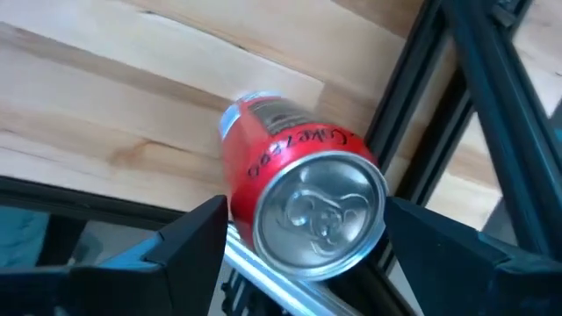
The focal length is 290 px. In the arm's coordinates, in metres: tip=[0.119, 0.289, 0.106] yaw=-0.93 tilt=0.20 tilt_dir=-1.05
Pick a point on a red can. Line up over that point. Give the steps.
Red can: pixel (303, 197)
Going straight down, the gripper lands at: (313, 207)
Offset right in the image ≈ -0.005 m
Offset up in the image ≈ 0.008 m
Image right, in the arm's axes = (cos(yaw), sin(yaw)) = (cos(-0.93), sin(-0.93)) = (0.598, -0.802)
Image up, in the arm's axes = (-sin(yaw), cos(yaw)) = (0.802, 0.598)
Move = offset right * image right + offset up * image up = -0.005 * (0.598, -0.802) + 0.008 * (0.802, 0.598) = (0.003, 0.009) m
New position = tip + move = (0.119, 0.289) + (0.003, 0.009) = (0.122, 0.298) m
Length of the move = sqrt(0.003^2 + 0.009^2) = 0.009 m
Lined up to begin with (within 0.02 m)? 0.009 < 0.02, so yes
